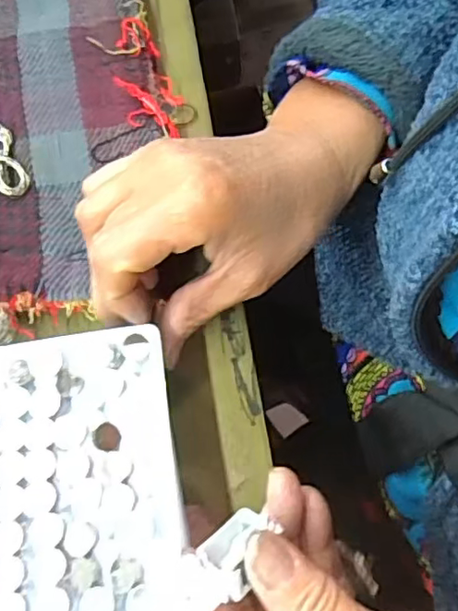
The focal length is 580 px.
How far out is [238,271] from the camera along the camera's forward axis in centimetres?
24.5

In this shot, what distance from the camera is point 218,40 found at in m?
1.05

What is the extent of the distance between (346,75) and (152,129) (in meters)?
0.10

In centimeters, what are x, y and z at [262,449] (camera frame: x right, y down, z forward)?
(1.3, 6.0, 26.5)

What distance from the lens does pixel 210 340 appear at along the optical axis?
0.27m

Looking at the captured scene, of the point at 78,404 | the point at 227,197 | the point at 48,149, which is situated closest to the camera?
the point at 227,197

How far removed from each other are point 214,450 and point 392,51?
19.8 cm

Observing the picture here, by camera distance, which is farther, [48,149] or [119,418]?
[48,149]

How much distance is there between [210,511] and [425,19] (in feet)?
0.79

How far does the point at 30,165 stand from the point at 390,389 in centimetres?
22.8

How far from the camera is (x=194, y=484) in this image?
0.856 feet

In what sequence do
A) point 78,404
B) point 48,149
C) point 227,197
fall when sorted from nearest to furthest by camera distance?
1. point 227,197
2. point 78,404
3. point 48,149

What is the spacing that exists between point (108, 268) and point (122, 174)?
5.3 cm

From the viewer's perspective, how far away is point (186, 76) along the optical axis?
31.1 centimetres

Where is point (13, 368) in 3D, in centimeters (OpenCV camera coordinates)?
(-8.9, 2.5, 23.8)

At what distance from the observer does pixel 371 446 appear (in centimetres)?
36.0

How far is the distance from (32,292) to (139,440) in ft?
0.27

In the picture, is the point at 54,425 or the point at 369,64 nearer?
the point at 54,425

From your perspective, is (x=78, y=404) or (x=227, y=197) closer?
(x=227, y=197)

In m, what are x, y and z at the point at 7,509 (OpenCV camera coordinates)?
(-0.083, 0.074, 0.224)

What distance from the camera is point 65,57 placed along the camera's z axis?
0.974 ft

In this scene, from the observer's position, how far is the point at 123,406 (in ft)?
0.79

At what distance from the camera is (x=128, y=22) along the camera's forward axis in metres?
0.30
